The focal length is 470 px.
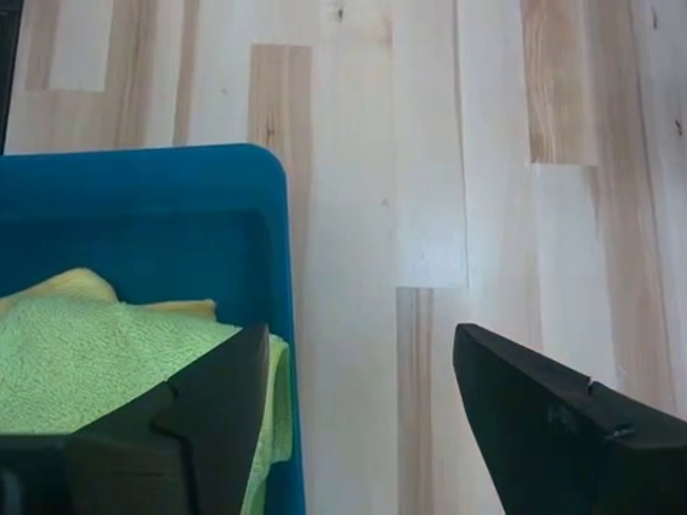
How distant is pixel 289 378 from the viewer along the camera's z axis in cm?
20.6

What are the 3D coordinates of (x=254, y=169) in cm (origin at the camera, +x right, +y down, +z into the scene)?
(-4.4, -4.3, 22.7)

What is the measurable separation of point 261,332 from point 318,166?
195 millimetres

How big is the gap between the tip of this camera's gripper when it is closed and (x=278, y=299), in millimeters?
143

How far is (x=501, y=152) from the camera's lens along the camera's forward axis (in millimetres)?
296

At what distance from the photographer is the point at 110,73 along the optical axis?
0.901 ft

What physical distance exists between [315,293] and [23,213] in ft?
0.561

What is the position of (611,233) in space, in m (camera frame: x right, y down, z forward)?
(0.165, -0.015, 0.295)

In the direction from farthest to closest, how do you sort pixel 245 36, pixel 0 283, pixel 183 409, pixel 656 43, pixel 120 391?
1. pixel 656 43
2. pixel 245 36
3. pixel 0 283
4. pixel 120 391
5. pixel 183 409

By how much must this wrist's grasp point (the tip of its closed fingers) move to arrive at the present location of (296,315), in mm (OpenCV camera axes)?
(-31, 14, 154)

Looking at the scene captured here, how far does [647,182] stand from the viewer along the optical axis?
304 mm

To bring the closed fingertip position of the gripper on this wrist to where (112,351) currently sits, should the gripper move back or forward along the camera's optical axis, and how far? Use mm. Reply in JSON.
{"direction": "forward", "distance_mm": 99}

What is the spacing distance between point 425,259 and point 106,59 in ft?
0.750

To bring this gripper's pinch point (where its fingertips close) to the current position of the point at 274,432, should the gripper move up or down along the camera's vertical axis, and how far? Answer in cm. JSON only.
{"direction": "down", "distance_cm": 5.7}

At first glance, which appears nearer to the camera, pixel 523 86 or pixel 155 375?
pixel 155 375

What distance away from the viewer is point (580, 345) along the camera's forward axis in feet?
0.920

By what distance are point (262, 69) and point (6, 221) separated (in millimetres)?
174

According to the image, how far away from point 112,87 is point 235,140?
8.2 centimetres

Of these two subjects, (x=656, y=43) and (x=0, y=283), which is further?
(x=656, y=43)

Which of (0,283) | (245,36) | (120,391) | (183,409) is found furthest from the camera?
(245,36)

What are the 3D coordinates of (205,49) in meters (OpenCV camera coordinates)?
(-0.086, -0.129, 0.284)

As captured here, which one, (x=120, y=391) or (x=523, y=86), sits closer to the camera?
(x=120, y=391)

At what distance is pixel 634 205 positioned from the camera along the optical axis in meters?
0.300

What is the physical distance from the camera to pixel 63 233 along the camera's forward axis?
255 millimetres

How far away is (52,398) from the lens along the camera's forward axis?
0.652 ft

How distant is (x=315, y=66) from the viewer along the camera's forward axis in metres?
0.291

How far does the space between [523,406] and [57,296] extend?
225 mm
